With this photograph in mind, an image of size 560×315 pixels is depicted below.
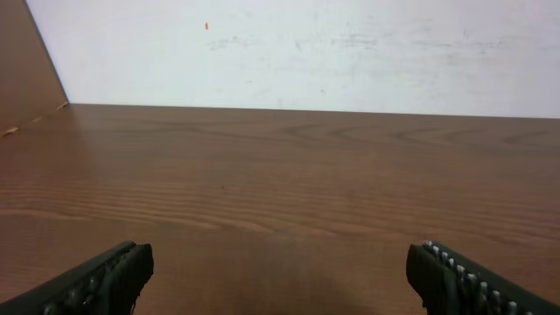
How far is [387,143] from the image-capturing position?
19.46 inches

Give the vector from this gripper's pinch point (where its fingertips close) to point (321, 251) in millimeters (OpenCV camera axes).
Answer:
(42, 65, 204)

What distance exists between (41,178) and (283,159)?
0.355 metres

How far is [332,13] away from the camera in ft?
1.687

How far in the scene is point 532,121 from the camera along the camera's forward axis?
57.0 cm

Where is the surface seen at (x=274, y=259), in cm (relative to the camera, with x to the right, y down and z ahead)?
(-0.8, 10.4, 29.0)

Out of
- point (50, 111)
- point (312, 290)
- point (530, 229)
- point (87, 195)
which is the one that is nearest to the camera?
point (312, 290)

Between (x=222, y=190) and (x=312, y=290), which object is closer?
(x=312, y=290)

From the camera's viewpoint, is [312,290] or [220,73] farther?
[220,73]

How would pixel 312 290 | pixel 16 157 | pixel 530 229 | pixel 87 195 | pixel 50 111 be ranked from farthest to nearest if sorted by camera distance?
pixel 50 111, pixel 16 157, pixel 87 195, pixel 530 229, pixel 312 290

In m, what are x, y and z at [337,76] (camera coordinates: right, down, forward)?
(0.111, -0.163, 0.571)

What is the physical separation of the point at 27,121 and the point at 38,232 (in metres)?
0.372

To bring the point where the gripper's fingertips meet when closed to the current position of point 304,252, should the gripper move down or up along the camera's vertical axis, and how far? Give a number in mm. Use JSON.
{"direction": "down", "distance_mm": 65}

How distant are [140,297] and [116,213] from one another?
1.011ft

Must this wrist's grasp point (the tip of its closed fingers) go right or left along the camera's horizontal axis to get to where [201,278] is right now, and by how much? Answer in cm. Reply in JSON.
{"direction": "left", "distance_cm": 7.6}

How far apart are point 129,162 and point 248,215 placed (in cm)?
23.0

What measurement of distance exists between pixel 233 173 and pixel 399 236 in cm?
23.6

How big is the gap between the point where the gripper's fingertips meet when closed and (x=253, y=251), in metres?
0.216

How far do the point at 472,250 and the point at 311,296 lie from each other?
18.3 cm

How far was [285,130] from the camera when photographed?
0.534 metres

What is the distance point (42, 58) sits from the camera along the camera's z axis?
0.586 meters

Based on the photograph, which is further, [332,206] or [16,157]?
[16,157]

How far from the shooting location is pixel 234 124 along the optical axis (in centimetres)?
55.6

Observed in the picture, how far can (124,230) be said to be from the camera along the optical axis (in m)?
0.323

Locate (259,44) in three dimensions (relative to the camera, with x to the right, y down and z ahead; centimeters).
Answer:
(-4.4, -22.1, 55.2)

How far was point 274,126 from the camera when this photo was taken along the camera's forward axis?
21.57 inches

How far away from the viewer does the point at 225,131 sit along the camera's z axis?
0.531 meters
